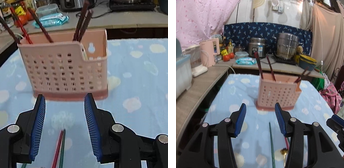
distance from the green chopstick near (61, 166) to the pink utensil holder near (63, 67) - 0.192 m
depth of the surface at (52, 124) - 0.319 m
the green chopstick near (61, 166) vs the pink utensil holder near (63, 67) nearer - the green chopstick
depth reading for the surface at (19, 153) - 0.064 m
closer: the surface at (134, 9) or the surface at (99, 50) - the surface at (99, 50)
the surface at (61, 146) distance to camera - 0.276 m
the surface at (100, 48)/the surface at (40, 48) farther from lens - the surface at (100, 48)
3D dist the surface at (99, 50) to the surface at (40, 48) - 0.133 m
